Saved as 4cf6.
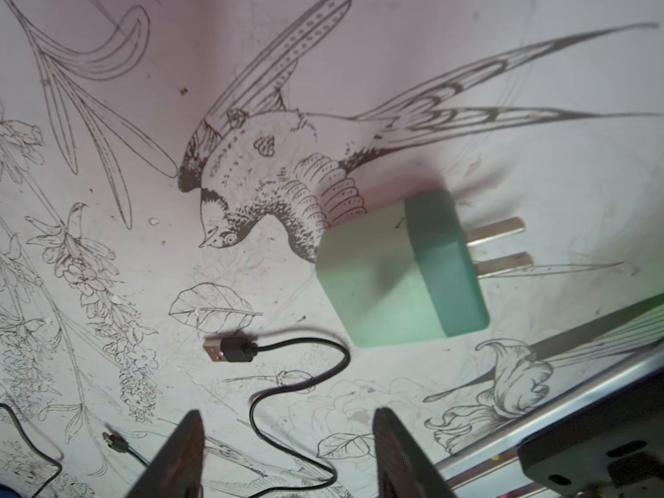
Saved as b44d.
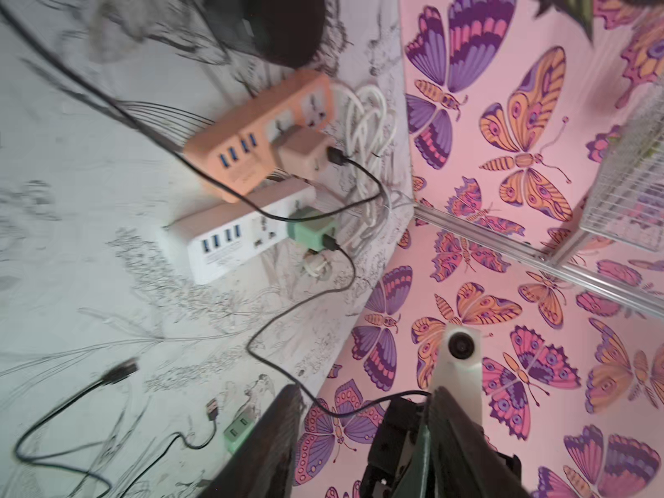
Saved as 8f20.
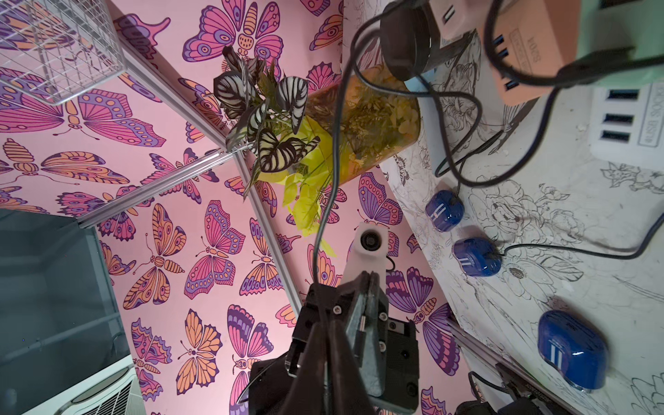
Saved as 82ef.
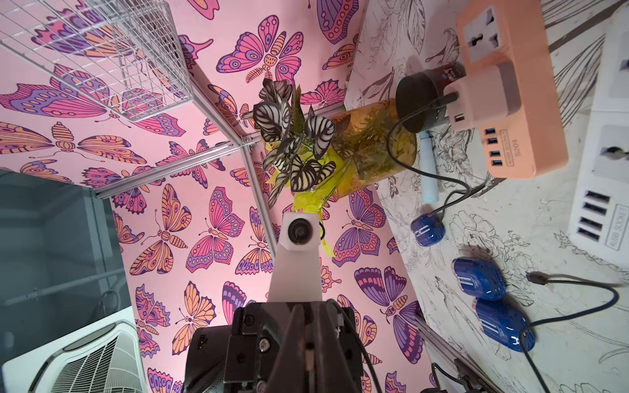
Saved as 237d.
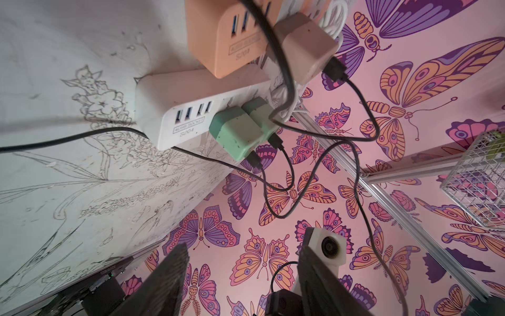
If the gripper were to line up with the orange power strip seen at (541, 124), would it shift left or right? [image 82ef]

right

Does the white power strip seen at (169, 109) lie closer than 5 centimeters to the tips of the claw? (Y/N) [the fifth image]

N

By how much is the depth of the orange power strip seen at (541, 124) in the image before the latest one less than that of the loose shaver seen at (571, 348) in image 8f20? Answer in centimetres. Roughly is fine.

5

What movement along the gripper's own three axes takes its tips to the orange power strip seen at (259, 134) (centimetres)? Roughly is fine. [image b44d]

9 to the left, 6 up and 20 forward

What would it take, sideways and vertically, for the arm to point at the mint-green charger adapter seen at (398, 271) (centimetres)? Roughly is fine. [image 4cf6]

3 to the right and 3 up

